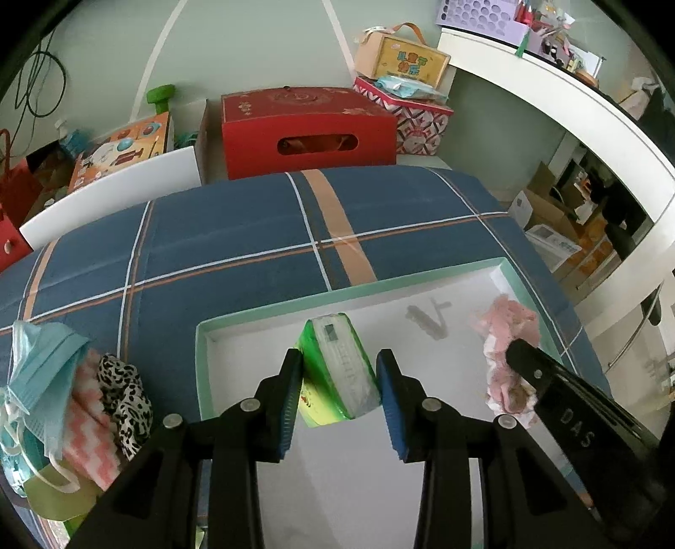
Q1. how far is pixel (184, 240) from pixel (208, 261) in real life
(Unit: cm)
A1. 4.6 cm

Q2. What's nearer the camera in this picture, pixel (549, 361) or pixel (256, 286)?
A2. pixel (549, 361)

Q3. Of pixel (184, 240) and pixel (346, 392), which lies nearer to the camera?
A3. pixel (346, 392)

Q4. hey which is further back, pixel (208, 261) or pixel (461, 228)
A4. pixel (461, 228)

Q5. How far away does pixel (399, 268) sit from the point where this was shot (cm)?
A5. 24.5 cm

